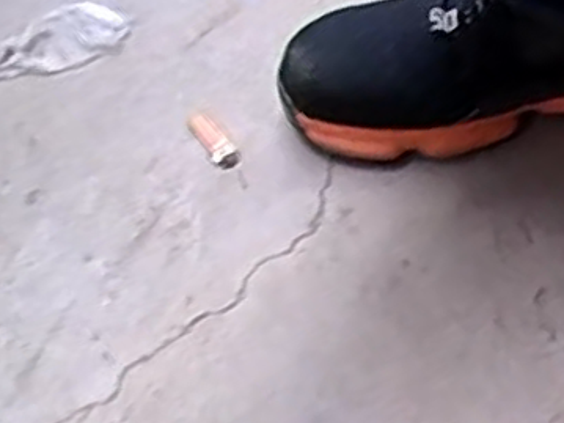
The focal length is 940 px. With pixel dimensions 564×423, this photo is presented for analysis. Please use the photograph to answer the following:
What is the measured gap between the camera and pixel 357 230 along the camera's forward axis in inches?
20.62

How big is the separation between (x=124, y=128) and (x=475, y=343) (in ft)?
0.841

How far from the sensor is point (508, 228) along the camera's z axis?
0.512m

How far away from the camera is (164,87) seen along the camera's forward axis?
60.8 cm

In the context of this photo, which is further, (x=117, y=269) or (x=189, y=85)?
(x=189, y=85)

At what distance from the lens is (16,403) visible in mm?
489

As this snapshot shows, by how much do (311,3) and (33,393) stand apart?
315mm

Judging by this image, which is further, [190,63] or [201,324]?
[190,63]

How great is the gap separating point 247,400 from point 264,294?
60mm

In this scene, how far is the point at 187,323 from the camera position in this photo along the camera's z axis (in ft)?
1.654

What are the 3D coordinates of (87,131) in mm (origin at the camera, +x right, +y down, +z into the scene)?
(-120, -50, 591)

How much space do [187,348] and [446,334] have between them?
0.135 metres

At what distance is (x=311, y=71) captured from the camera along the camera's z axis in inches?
20.71

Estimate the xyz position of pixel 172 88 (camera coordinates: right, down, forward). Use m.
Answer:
(-0.070, -0.078, 0.605)

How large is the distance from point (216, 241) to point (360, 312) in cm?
9.4

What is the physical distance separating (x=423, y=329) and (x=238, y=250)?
11.3cm

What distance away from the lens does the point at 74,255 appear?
537mm

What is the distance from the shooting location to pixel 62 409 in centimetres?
48.4

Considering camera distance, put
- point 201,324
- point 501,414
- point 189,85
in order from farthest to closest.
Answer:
point 189,85
point 201,324
point 501,414

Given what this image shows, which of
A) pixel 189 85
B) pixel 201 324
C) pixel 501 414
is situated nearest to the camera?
pixel 501 414

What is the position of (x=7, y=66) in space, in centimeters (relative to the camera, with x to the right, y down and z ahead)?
(-18.2, -9.6, 63.6)

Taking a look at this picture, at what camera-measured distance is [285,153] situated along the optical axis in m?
0.565

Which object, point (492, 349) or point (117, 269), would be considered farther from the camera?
point (117, 269)
